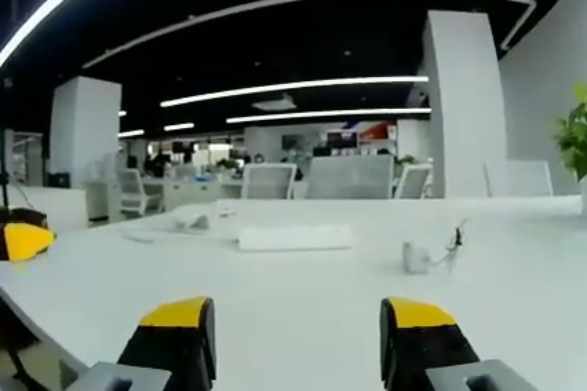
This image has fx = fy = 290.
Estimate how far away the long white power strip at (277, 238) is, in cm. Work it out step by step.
Actual size ≈ 22.7 cm
Edge pixels: (237, 239), (351, 237)
Apparent size = √((351 - 237)² + (239 - 237)²) = 114 px
Distance from the camera = focal length × actual size / apparent size = 290 × 22.7 / 114 = 57.7 cm
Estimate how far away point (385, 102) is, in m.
4.381
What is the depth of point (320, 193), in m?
1.544
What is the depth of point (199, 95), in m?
4.553
